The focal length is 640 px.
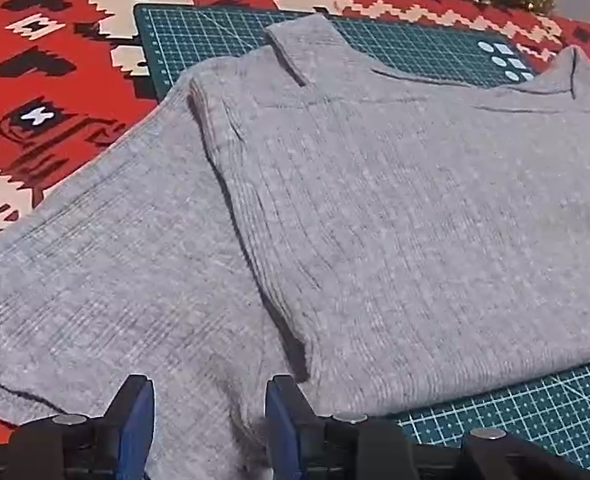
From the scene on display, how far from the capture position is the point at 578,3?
5.409 ft

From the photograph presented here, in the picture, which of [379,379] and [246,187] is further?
[246,187]

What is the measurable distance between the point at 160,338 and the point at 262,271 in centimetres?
5.2

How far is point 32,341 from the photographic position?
201 millimetres

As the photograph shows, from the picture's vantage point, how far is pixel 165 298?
0.231 metres

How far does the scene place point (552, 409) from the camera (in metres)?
0.249

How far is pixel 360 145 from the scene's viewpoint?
327 millimetres

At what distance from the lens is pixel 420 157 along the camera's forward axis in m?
0.332

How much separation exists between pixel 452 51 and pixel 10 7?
0.310 m

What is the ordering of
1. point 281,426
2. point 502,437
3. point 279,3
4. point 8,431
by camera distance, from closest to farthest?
1. point 502,437
2. point 281,426
3. point 8,431
4. point 279,3

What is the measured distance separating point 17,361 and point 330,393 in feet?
0.355

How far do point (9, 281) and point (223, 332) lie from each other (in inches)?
3.20

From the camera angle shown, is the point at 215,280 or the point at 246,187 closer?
the point at 215,280

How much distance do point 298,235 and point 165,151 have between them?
0.073 metres

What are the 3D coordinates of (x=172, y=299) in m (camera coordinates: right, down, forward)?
(-0.045, 0.022, 0.231)

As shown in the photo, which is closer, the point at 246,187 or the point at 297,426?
the point at 297,426

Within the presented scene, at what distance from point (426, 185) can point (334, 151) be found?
5.0cm

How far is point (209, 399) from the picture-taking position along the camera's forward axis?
0.205 m

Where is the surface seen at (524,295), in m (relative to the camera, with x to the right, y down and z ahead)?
(0.109, 0.026, 0.284)

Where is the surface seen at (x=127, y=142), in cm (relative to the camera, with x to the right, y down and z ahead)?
(-7.6, -4.5, 28.0)

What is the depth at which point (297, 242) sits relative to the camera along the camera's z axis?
0.267 m

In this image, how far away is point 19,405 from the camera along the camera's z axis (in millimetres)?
189

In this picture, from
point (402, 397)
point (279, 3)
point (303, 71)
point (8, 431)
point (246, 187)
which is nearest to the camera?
point (8, 431)
